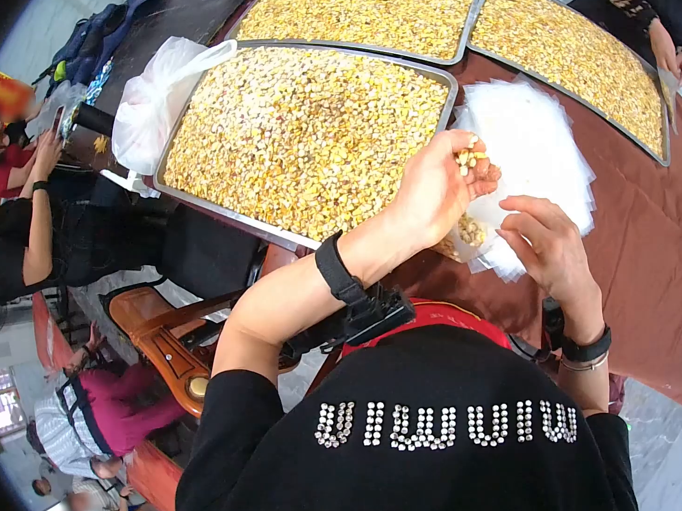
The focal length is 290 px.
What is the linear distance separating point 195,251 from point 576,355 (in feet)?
4.20

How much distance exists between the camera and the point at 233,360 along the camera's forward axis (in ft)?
0.77

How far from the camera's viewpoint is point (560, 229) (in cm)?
19.5

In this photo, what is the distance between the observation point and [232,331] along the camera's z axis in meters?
0.27

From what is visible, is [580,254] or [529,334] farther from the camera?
[529,334]

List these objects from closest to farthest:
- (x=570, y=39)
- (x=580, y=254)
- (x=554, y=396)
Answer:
(x=554, y=396) → (x=580, y=254) → (x=570, y=39)

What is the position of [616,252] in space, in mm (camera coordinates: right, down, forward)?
(549, -7, 377)

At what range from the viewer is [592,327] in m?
0.20

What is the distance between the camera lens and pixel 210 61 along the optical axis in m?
0.47

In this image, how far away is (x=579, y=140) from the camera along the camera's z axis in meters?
0.40

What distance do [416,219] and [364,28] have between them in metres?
0.51

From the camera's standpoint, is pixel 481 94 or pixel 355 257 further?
pixel 481 94

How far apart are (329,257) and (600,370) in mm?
329

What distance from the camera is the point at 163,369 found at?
47.5 centimetres

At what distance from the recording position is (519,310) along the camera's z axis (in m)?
0.43

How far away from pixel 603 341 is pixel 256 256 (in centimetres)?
101.3

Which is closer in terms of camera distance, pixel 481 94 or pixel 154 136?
pixel 481 94

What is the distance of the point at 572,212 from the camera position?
368 mm

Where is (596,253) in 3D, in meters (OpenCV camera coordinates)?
(0.499, -0.006, 0.396)

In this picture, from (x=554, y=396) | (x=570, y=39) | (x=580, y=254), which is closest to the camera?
(x=554, y=396)

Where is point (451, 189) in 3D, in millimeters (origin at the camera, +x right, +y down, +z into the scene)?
(98, -60, 239)

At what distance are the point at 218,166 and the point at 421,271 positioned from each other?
0.41 metres

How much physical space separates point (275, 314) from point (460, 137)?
226 millimetres
